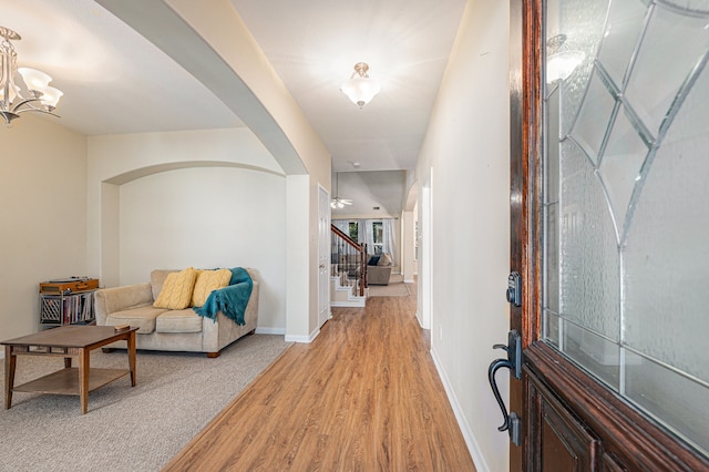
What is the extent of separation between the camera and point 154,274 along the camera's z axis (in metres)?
4.27

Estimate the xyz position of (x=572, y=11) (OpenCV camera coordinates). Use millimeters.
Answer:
(485, -499, 703)

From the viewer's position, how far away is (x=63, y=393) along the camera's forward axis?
7.70 feet

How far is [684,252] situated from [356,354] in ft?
11.3

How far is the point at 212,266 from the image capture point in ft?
15.4

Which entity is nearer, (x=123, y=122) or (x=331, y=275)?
(x=123, y=122)

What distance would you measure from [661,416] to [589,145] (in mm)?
484

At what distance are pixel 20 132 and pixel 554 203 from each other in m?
5.34

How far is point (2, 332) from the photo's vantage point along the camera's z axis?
11.6 feet

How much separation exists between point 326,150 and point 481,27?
3.43 meters

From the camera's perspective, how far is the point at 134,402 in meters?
2.52

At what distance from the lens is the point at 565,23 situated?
0.72 m

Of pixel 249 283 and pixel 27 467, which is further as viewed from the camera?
pixel 249 283

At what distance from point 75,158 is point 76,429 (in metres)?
3.73

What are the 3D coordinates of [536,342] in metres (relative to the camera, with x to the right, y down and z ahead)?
(0.43, 0.25, 0.75)

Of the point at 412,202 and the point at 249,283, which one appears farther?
the point at 412,202

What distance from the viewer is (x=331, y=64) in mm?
2721

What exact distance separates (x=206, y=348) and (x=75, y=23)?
9.94ft

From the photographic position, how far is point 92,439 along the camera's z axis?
80.4 inches

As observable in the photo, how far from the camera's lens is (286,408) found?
2.40 meters

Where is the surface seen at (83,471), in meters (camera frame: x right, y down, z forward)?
(-1.51, 1.31, 1.76)

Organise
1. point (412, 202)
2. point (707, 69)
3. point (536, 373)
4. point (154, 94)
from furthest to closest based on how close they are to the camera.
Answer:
point (412, 202), point (154, 94), point (536, 373), point (707, 69)

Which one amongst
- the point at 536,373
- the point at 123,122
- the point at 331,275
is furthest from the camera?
the point at 331,275
